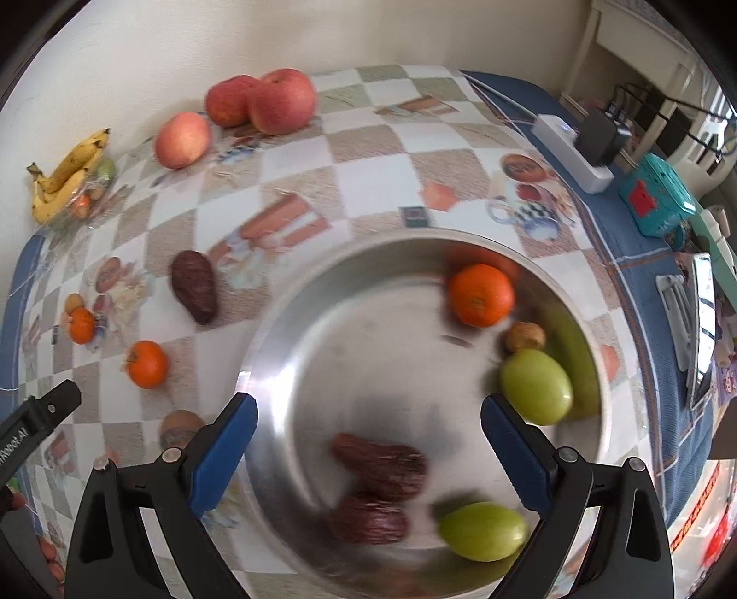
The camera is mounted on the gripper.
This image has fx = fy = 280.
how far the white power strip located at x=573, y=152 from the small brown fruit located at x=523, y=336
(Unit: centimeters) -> 25
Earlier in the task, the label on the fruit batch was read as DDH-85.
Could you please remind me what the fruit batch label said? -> It said DDH-85.
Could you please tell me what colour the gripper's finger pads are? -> The gripper's finger pads are blue.
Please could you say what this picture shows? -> It shows a gripper above a table with assorted fruit in and around a big metal dish.
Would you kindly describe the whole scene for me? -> A black gripper reaches over a table covered with a checked, patterned cloth, where a large round metal bowl holds several fruits. More fruits lie around the bowl, including some bananas near the wall. On the right, electrical items and other objects sit on or near a blue fabric area.
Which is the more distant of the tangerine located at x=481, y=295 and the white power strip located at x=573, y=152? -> white power strip
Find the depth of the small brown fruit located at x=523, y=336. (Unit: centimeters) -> 16
